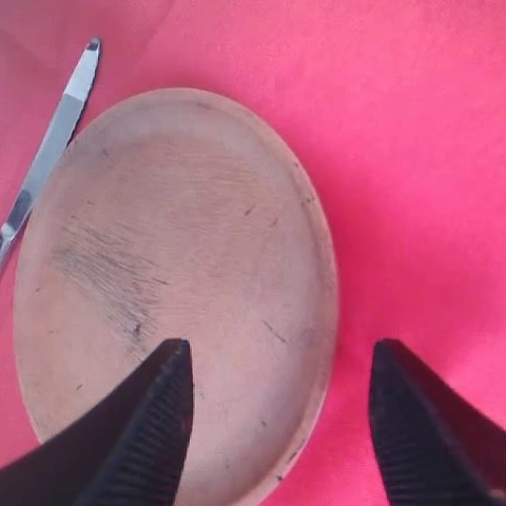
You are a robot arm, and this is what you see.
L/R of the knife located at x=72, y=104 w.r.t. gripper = left
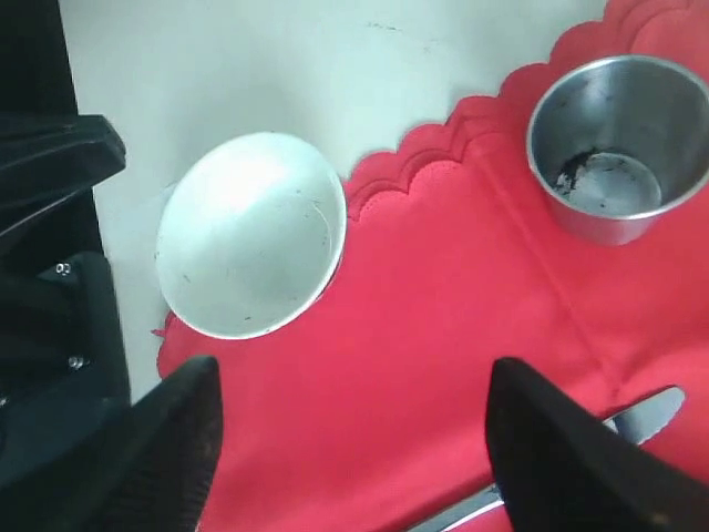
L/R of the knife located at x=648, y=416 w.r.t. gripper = right
